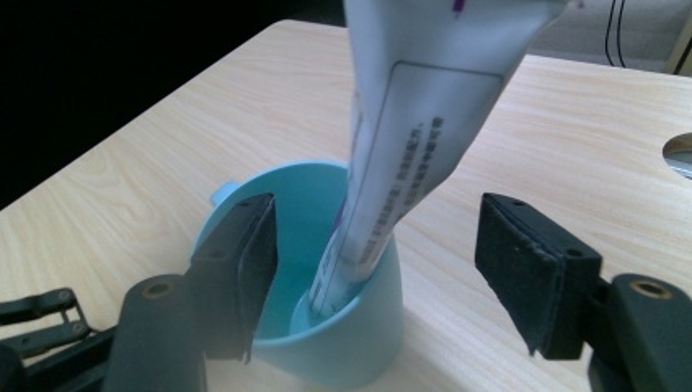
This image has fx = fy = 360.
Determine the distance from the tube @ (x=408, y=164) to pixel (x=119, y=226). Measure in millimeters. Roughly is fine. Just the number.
351

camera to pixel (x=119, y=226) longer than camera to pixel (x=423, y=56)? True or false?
True.

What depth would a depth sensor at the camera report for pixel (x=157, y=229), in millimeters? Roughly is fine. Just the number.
320

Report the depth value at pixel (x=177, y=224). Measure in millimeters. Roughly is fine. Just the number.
318

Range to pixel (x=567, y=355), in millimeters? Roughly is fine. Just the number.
71

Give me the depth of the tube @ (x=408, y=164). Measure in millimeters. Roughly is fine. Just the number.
74

